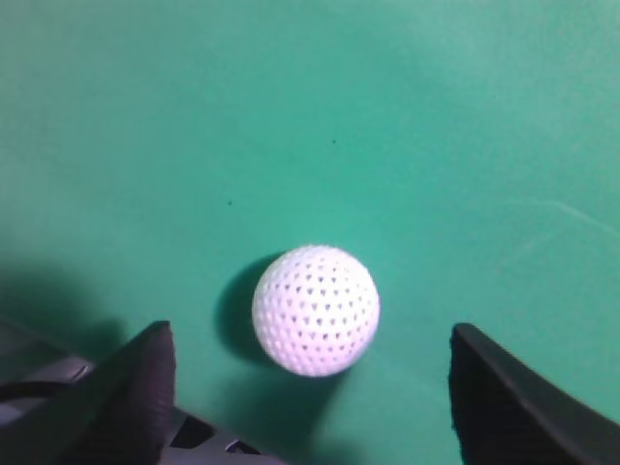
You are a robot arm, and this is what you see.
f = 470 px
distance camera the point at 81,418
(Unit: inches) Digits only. 2.9
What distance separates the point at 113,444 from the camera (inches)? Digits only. 2.6
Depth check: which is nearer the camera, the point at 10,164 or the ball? ball
